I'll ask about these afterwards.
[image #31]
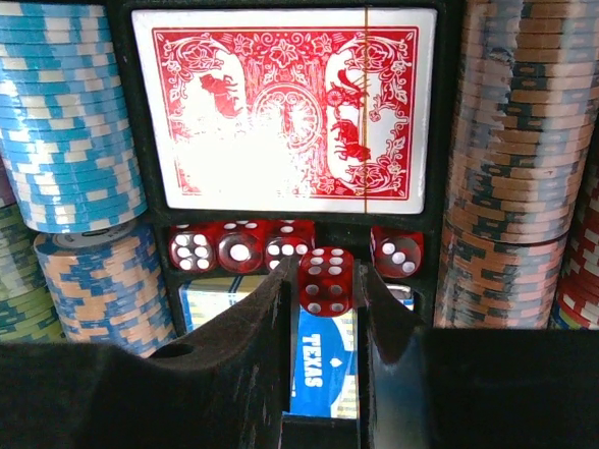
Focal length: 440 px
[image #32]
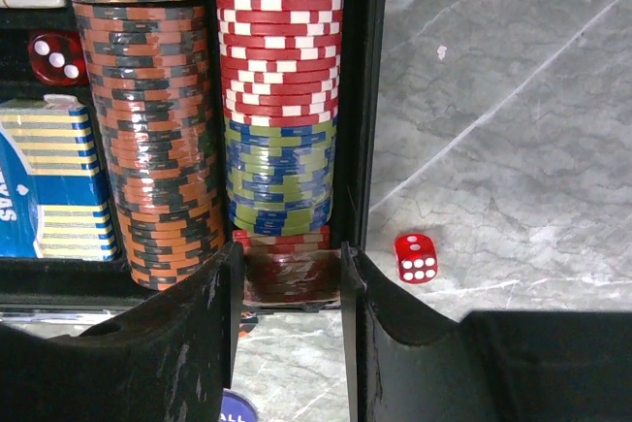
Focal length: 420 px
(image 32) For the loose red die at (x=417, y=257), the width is 1.7 centimetres.
